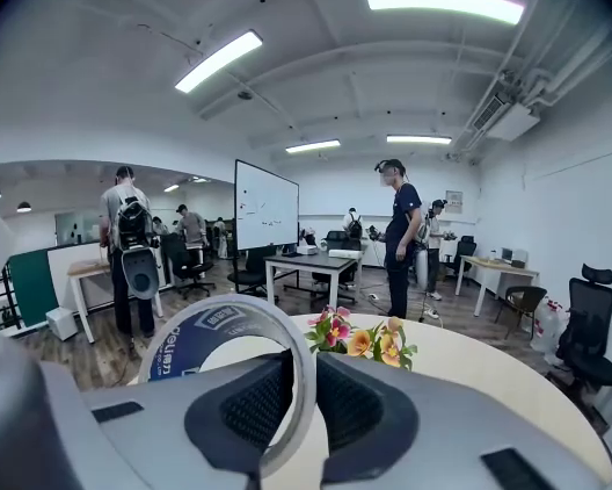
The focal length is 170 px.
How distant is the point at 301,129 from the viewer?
12.861 ft

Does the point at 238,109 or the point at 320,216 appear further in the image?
the point at 320,216

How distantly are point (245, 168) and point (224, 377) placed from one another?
195.8cm

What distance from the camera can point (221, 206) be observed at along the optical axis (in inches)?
207.41

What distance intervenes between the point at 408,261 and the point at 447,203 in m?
3.86

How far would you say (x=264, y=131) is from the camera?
13.054 feet

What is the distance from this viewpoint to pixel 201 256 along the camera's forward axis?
3314 mm

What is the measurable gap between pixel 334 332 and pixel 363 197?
4960mm

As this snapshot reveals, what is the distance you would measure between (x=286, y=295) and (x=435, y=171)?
4.85 meters

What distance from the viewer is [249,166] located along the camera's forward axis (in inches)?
69.86

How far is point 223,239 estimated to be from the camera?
17.414 ft

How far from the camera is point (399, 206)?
153.8 cm

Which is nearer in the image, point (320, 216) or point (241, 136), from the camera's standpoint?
point (241, 136)

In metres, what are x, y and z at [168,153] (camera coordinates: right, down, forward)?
(-2.535, -1.773, 2.638)

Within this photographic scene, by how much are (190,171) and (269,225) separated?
245.6 centimetres

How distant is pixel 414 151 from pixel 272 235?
4.46 m

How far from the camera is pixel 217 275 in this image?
3.66 m

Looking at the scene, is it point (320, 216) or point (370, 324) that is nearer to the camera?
point (370, 324)

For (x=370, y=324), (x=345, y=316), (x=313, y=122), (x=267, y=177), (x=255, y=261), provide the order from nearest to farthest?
1. (x=345, y=316)
2. (x=370, y=324)
3. (x=267, y=177)
4. (x=255, y=261)
5. (x=313, y=122)

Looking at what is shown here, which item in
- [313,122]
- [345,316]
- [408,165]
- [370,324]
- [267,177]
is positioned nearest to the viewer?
[345,316]

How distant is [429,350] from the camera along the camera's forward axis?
0.39m

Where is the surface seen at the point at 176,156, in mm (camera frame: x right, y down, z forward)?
(-2455, -1772, 2786)

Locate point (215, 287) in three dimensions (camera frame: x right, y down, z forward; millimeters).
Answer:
(-1673, 751, 2928)
